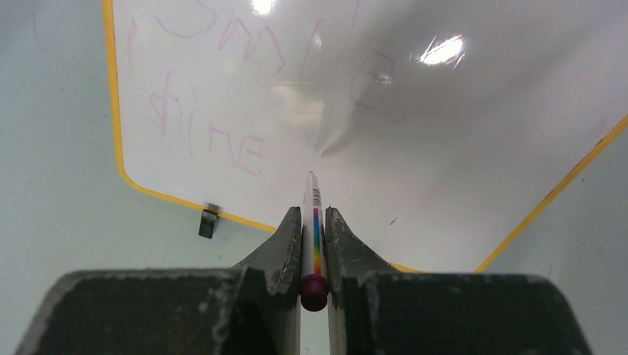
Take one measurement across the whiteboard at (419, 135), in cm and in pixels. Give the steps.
True size ≈ 36.1 cm
Endpoints: (116, 135), (606, 135)
Size in the image = 606 − 116 = 490 px
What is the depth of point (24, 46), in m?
0.31
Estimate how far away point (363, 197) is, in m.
0.27
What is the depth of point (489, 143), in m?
0.23
